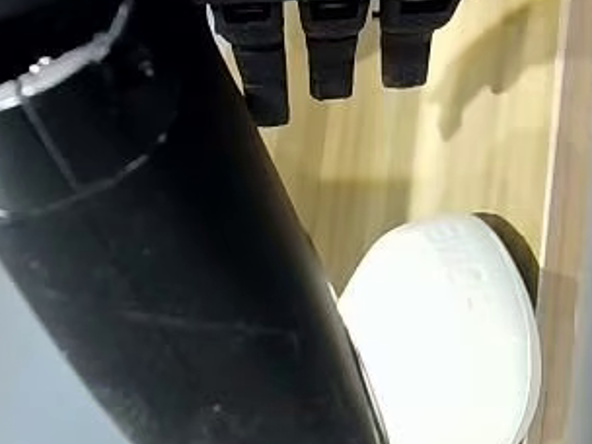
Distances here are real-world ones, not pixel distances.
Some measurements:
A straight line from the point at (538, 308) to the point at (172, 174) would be 6.0 inches long.
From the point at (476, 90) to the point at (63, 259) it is 7.3 inches.
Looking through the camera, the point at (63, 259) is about 2.4 inches away.
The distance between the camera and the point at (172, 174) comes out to 2.4 inches.
